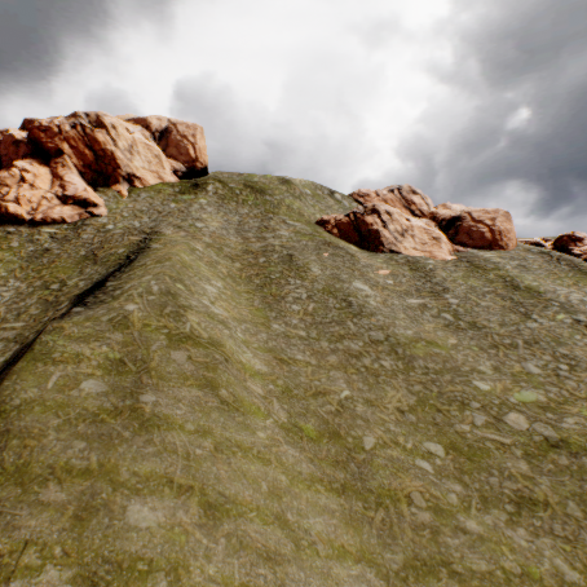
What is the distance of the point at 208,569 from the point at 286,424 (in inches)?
357

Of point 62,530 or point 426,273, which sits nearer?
point 62,530

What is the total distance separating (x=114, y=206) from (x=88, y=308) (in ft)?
103

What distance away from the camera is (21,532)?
12.5 m

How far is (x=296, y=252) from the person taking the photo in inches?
1767

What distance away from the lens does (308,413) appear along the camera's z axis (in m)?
22.7

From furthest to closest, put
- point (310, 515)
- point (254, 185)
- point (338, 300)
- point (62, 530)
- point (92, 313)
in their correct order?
1. point (254, 185)
2. point (338, 300)
3. point (92, 313)
4. point (310, 515)
5. point (62, 530)

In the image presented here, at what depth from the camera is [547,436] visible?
22.2 m

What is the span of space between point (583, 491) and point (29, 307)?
3828 centimetres

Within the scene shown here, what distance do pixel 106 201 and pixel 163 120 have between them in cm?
1975

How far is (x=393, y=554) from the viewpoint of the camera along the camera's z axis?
1568 centimetres

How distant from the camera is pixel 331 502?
17345 mm

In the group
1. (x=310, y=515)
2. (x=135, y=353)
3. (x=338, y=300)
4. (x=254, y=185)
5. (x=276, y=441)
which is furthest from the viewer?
(x=254, y=185)

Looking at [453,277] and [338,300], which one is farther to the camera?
[453,277]

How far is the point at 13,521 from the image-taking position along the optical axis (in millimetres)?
12852

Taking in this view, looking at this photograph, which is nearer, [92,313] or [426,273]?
[92,313]

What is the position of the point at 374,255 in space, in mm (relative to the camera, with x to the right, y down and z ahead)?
(9568, -4529, 48951)

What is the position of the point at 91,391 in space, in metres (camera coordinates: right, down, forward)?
(-9.28, 4.47, 18.99)

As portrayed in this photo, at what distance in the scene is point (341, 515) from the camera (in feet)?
55.3

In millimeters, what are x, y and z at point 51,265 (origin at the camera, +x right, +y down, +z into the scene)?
(-23343, -2689, 39927)

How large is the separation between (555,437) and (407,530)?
1097cm

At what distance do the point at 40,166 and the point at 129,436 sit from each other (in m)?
49.6

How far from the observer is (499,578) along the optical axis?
1533 centimetres
